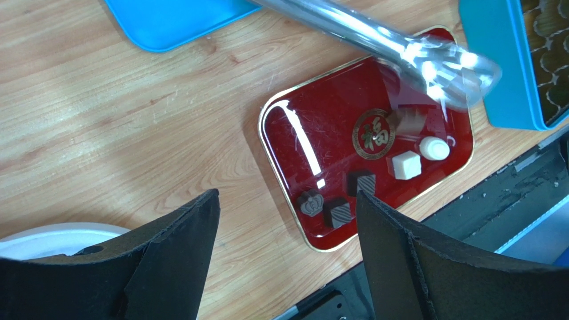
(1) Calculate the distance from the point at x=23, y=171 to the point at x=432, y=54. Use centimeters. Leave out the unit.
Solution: 33.2
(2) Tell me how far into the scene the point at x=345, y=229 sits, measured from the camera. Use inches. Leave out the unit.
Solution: 12.1
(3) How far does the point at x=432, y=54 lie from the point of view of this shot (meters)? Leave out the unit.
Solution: 0.241
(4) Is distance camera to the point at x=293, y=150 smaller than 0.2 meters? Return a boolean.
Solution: false
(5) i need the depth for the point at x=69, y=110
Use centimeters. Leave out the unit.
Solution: 21.3
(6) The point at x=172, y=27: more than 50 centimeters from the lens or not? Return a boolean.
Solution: false
